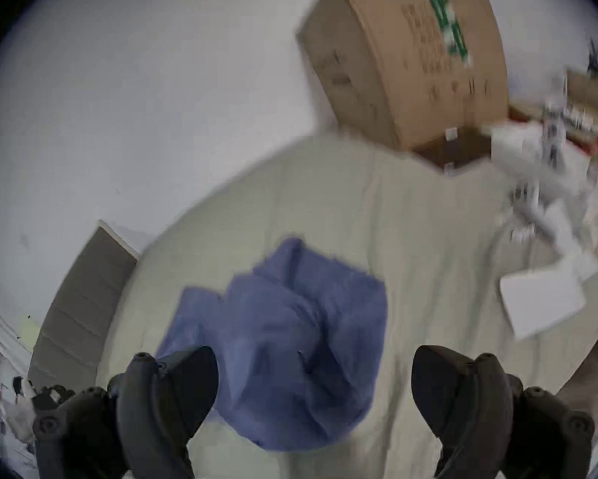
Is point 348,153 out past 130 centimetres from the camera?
no

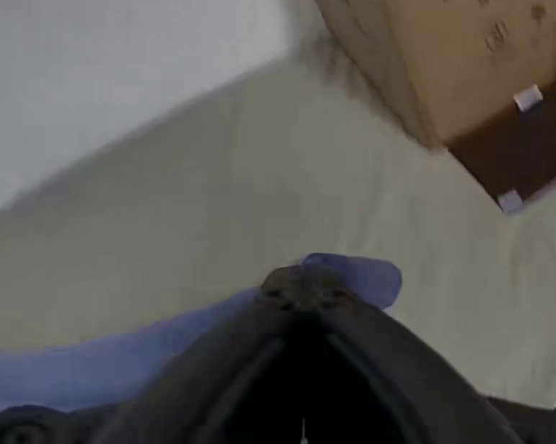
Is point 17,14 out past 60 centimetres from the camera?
yes

